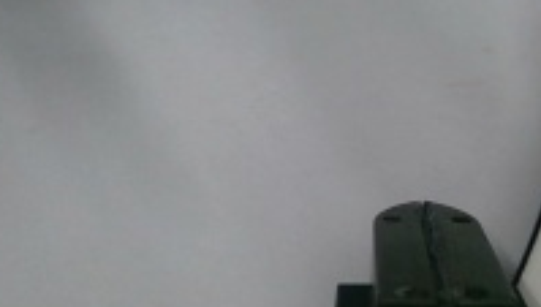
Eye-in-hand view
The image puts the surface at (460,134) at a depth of 12.1cm.
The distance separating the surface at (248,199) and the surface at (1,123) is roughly 6.1cm.
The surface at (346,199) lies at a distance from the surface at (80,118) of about 6.4cm.
